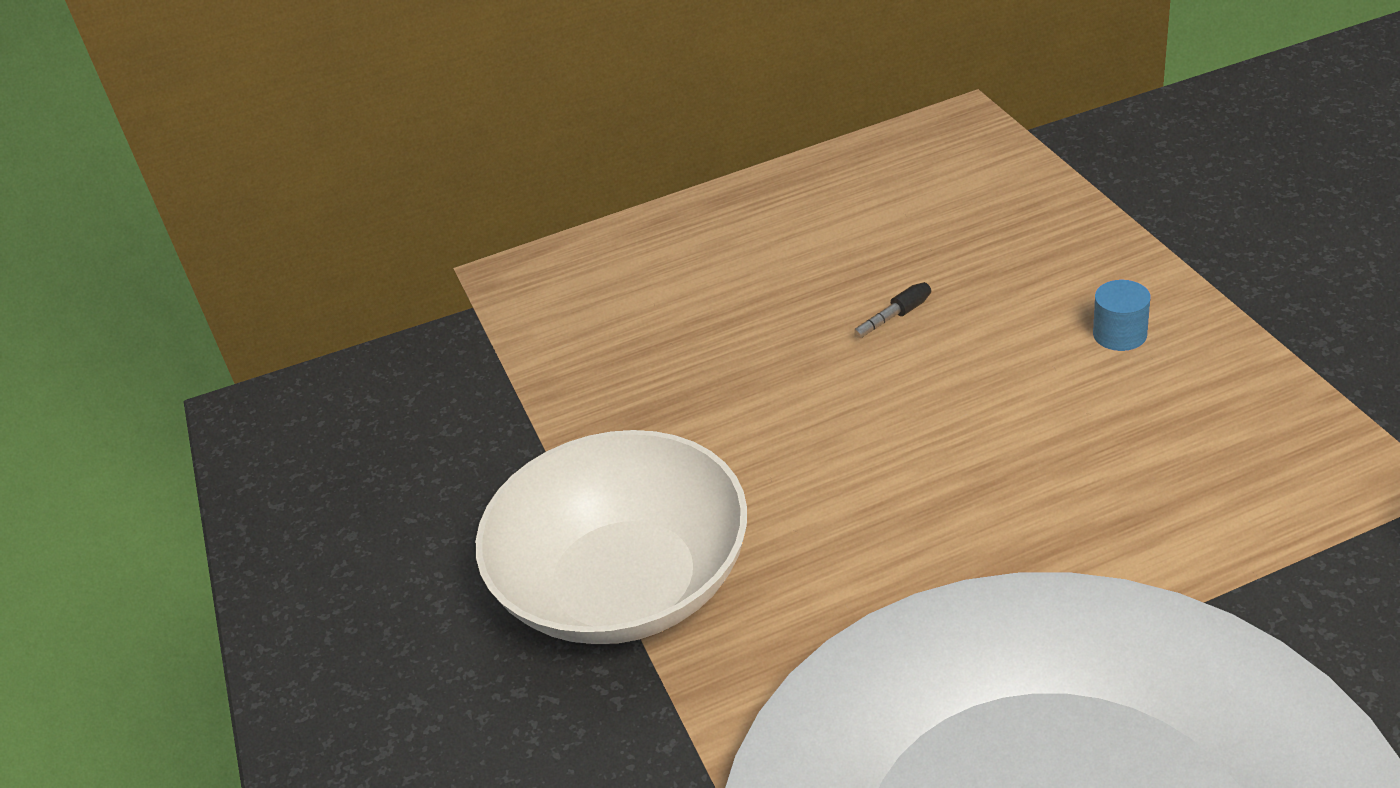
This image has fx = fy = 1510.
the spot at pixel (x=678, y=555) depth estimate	69.9 centimetres
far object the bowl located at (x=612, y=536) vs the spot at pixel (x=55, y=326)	the spot at pixel (x=55, y=326)
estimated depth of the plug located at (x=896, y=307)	80.7 centimetres
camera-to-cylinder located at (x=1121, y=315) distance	75.6 centimetres
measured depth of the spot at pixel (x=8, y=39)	277.2 centimetres
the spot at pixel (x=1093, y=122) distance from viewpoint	93.0 centimetres
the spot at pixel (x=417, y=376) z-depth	82.9 centimetres
